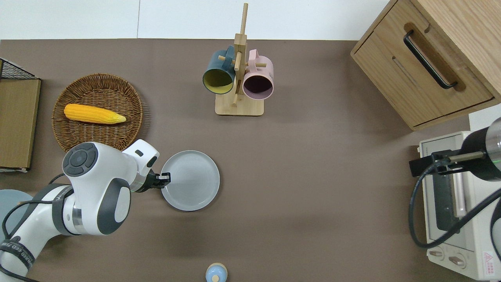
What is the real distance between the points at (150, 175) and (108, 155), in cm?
18.1
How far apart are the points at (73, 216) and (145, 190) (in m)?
0.204
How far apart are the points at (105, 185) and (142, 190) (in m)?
0.180
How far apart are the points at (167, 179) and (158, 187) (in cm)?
9.0
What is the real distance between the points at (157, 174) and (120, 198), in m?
0.201
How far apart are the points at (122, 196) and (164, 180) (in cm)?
21.4
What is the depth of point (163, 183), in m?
0.776
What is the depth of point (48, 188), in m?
0.540
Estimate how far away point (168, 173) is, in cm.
75.1
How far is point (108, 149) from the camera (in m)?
0.535
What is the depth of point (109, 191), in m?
0.518
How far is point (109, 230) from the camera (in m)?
0.520
